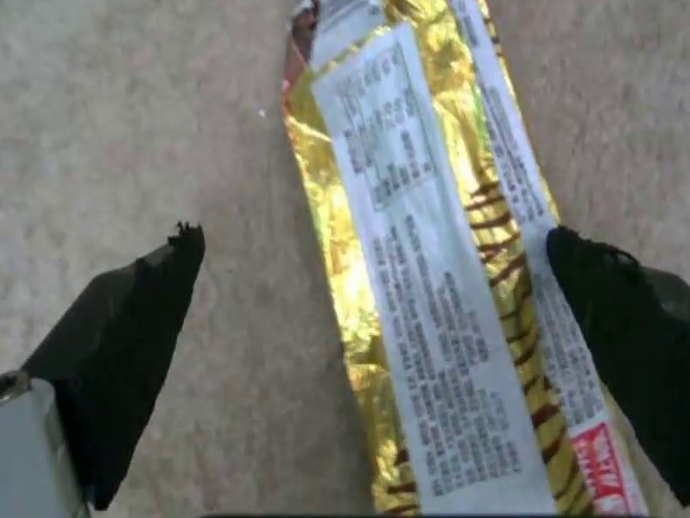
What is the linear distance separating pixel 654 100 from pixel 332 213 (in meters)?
0.109

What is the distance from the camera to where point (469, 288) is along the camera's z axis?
122mm

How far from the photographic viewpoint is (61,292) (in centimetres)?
15.5

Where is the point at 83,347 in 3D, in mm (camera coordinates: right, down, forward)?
(-46, 12, 75)

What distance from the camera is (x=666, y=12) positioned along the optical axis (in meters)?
0.137

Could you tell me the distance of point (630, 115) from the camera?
0.136 m

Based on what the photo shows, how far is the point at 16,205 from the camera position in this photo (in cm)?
16.0

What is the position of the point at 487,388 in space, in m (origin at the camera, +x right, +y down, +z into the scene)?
(0.041, 0.028, 0.121)

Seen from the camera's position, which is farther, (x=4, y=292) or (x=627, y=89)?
(x=4, y=292)

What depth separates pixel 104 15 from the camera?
16.0 cm

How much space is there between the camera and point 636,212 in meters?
0.134

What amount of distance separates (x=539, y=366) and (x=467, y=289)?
26 mm

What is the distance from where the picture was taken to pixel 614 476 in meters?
0.125

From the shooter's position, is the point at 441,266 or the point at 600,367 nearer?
the point at 600,367

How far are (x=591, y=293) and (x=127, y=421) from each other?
108mm

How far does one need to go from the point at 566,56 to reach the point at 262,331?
12.4 centimetres

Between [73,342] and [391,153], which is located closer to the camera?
[73,342]

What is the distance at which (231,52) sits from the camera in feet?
0.504

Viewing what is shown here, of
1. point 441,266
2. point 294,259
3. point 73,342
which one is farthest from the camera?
point 294,259

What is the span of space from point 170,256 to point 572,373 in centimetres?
11.7

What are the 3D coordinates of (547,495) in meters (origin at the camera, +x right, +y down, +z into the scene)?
(0.056, 0.049, 0.118)

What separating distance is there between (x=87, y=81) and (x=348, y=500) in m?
0.151

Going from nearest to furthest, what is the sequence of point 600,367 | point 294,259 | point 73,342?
point 73,342
point 600,367
point 294,259
